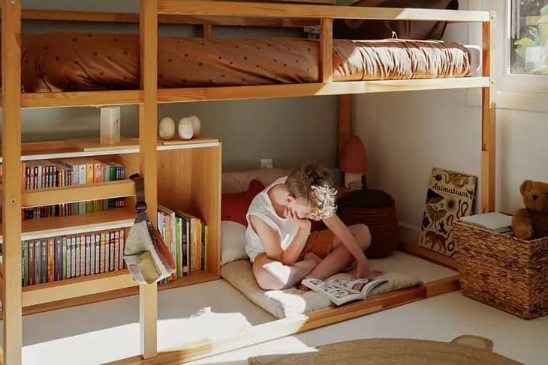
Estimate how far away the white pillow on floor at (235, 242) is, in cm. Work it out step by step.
Edges: (230, 221), (230, 262)
Real span ≈ 19.7 cm
Span in pixels = 262 - 221 = 41 px
Focal length ≈ 700 px
Distance = focal length * real span / span in pixels = 700 * 19.7 / 41 = 336.3 cm
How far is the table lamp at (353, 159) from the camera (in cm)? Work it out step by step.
Edges: (354, 135), (353, 190)
Real span ≈ 30.4 cm
Span in pixels = sqrt((354 - 353)^2 + (190 - 135)^2) = 55 px
Distance = focal length * real span / span in pixels = 700 * 30.4 / 55 = 386.9 cm
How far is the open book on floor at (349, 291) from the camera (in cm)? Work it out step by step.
Edges: (300, 283), (386, 282)
Real span ≈ 35.7 cm
Span in pixels = sqrt((386 - 300)^2 + (283 - 282)^2) = 86 px
Distance = focal length * real span / span in pixels = 700 * 35.7 / 86 = 290.6 cm
